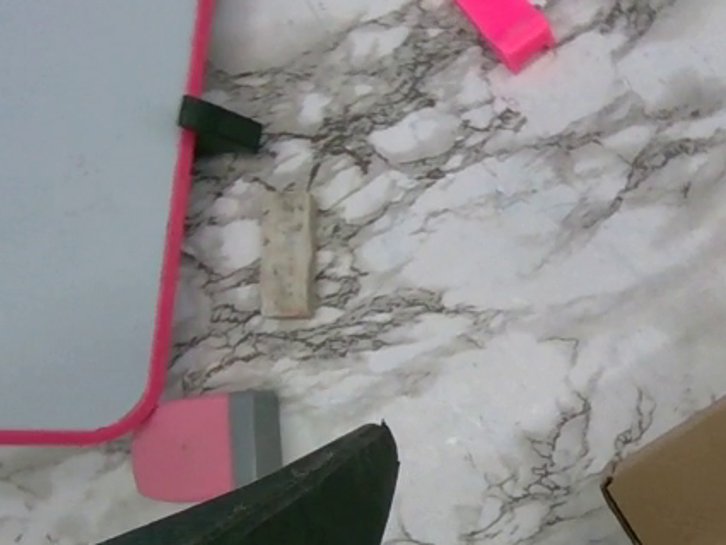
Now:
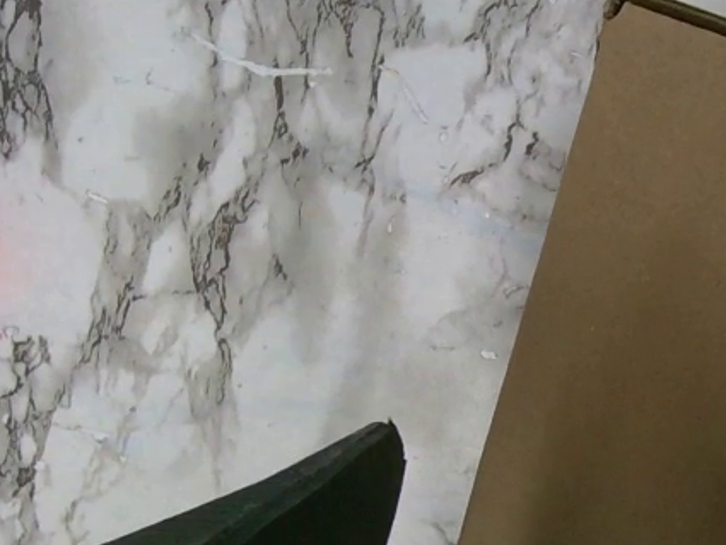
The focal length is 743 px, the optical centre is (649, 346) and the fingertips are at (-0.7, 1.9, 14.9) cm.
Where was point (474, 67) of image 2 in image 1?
out of view
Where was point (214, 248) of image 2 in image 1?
[661, 153]
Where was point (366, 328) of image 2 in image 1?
[702, 256]
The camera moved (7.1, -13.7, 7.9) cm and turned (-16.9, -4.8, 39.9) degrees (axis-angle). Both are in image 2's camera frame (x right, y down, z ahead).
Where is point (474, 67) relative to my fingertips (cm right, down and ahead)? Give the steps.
In image 1: out of view, so can't triangulate
Estimated depth ≈ 20.8 cm
Right of the camera = (x - centre x) · depth / focal length = (474 - 649) · 20.8 / 743 = -4.9 cm
Down from the camera = (y - centre y) · depth / focal length = (67 - 346) · 20.8 / 743 = -7.8 cm
From the fingertips = (right, down, depth) - fingertips = (-4.9, -7.8, 20.8) - (-0.7, 1.9, 14.9) = (-4.2, -9.7, 5.9) cm
Would the fingertips close on that exact spot? no
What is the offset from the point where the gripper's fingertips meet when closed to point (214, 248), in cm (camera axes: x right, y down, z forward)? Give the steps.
In image 1: (661, 153)
Lens distortion: small
With the camera's turn undone = (661, 153) rotated by (16.9, 4.8, -39.9) degrees = (502, -66)
Parallax in y = -66 - 248 = -314 px
Pixels from centre = -66 - 346 = -412 px
Depth = (focal length · move down - pixels from centre · move ahead) / parallax = (743 · (-13.7) - (-412) · 7.9) / (-314) = (-10179.1 - (-3254.8)) / (-314) = -6924.3 / (-314) = 22.1 cm
Right of the camera ≈ -13.1 cm
Down from the camera ≈ -3.0 cm
From the fingertips = (right, down, depth) - fingertips = (-13.1, -3.0, 22.1) - (-0.7, 1.9, 14.9) = (-12.4, -4.9, 7.2) cm
Would the fingertips close on that exact spot? no
